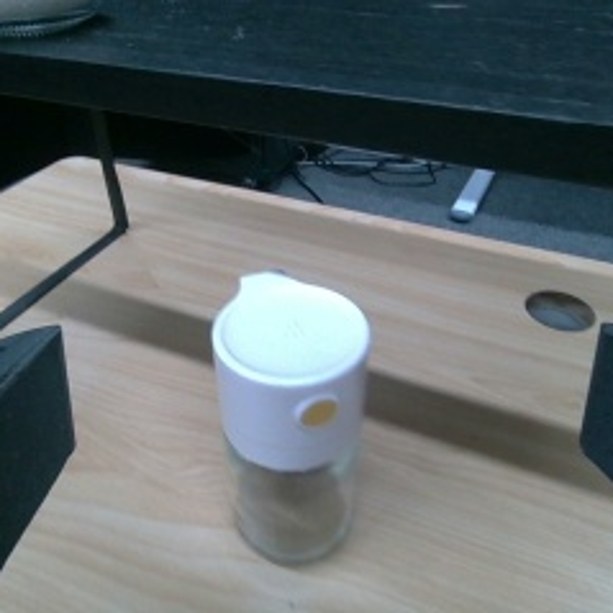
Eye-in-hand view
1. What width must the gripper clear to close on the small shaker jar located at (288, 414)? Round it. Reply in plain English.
Somewhere near 5cm.
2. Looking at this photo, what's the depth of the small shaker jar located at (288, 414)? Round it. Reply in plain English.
18cm.
